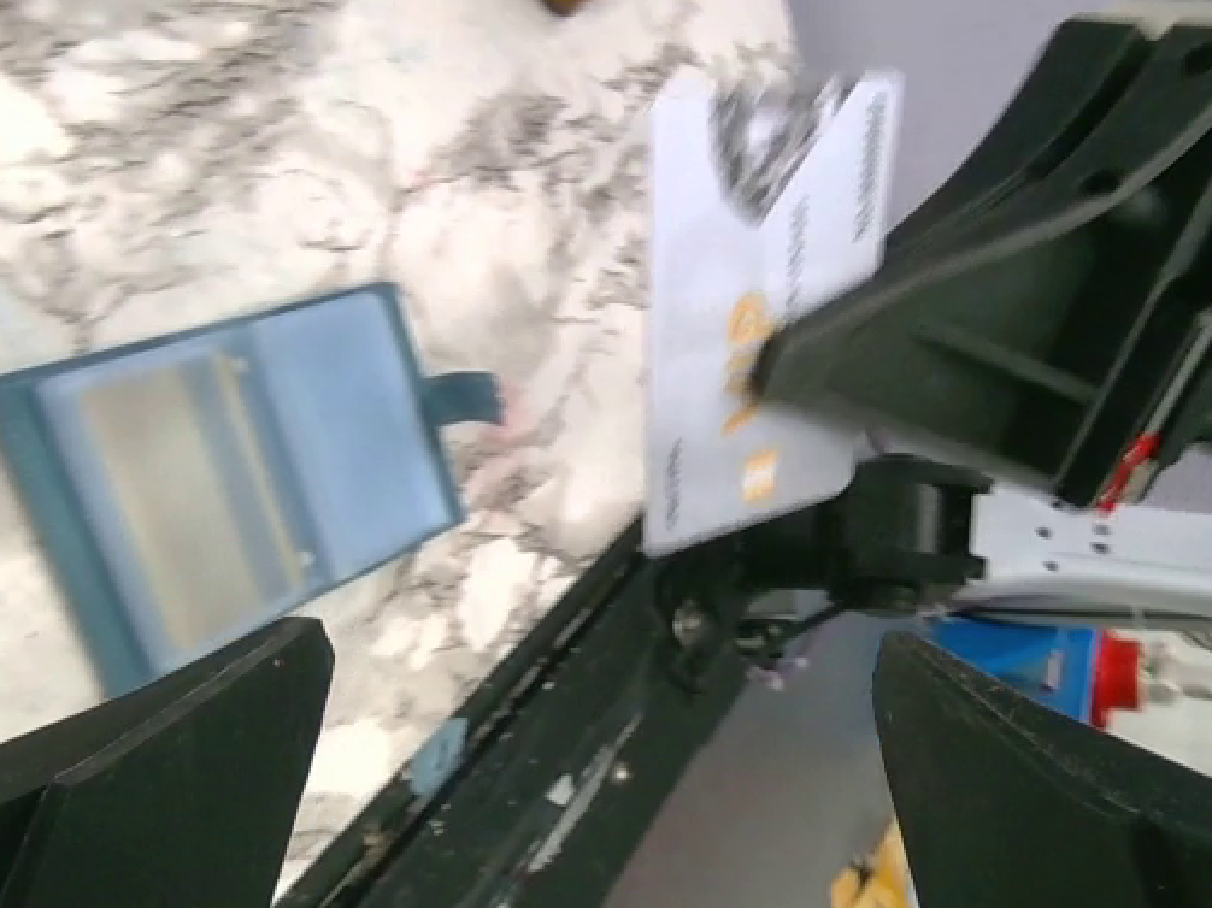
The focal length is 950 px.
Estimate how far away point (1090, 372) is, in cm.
20.6
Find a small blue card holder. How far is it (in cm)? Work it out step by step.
Position in the image: (230, 468)
Edges: (207, 327), (325, 591)
Span in pixels = √((325 − 207)² + (591 − 327)²) = 289 px
True span ≈ 10.0 cm
Depth = focal length × true span / span in pixels = 950 × 10.0 / 289 = 32.9 cm
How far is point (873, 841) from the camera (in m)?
0.788
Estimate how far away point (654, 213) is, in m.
0.158
